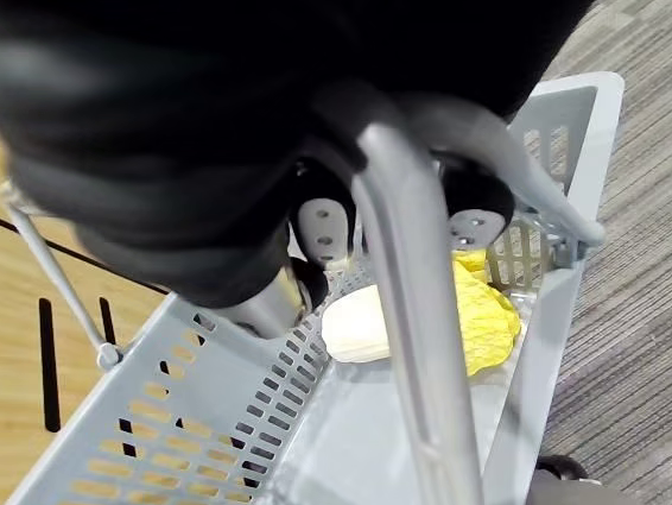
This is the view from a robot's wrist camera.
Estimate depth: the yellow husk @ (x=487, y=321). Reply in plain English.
Roughly 27.2 centimetres.
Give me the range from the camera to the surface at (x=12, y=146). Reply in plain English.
That's 5.1 centimetres.
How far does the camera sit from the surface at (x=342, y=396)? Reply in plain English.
About 33.8 centimetres from the camera.
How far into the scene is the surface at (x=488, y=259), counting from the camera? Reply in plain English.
Estimated at 26.6 centimetres.
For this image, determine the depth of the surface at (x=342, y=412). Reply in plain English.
Maybe 32.9 centimetres.
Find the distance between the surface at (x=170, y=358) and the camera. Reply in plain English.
Approximately 25.6 centimetres.
